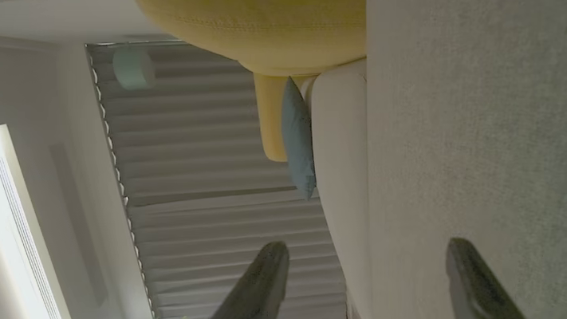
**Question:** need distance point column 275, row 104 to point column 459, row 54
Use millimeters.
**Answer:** approx. 2840 millimeters

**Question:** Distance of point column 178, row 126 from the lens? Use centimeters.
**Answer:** approx. 399.7 centimeters

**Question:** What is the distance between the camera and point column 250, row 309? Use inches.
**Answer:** approx. 3.3 inches

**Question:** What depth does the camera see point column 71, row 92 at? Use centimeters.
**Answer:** approx. 392.8 centimeters

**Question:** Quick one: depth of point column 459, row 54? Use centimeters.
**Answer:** approx. 18.0 centimeters

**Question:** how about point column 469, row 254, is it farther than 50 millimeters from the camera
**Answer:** yep

